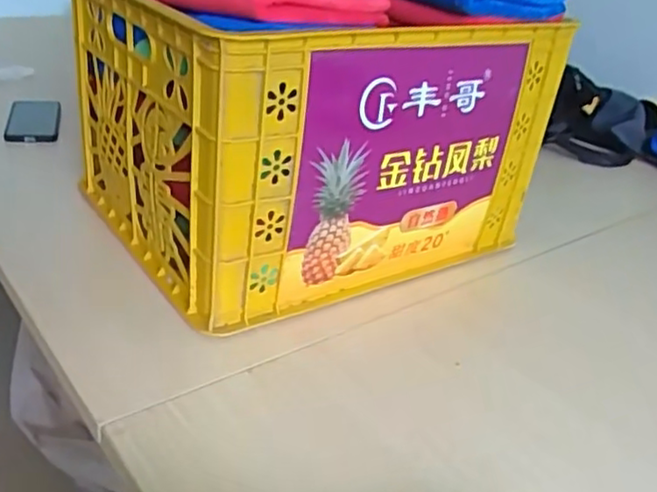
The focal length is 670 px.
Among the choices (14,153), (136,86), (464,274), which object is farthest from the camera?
(14,153)

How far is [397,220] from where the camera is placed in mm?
719

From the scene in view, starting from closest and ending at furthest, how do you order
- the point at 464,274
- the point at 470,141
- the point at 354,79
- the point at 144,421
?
the point at 144,421, the point at 354,79, the point at 470,141, the point at 464,274

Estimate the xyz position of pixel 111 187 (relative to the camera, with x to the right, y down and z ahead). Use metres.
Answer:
(-0.264, -0.071, 0.808)

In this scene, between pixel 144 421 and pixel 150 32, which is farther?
pixel 150 32

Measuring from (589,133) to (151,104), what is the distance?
42.74 inches

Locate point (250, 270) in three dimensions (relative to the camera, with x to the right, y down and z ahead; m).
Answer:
(-0.073, 0.023, 0.628)

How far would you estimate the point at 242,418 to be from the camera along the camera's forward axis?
56.1cm

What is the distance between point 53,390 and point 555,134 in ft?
3.803

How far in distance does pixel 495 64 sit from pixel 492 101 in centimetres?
4.1

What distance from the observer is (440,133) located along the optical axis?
27.42 inches

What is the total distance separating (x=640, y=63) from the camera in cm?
149.8

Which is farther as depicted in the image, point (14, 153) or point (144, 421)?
point (14, 153)

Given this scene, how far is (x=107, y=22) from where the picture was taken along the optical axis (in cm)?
70.2

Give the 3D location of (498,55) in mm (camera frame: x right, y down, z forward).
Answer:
(180, -202, 709)

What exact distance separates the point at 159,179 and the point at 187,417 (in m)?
0.238

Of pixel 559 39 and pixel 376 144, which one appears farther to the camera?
pixel 559 39

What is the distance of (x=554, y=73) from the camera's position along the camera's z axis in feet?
2.611

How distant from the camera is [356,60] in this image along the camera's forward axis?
585 millimetres

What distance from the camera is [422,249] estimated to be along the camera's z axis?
2.578ft

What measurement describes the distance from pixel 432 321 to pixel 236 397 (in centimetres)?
24.1

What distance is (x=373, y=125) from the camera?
63.4 cm

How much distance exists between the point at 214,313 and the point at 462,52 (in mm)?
355
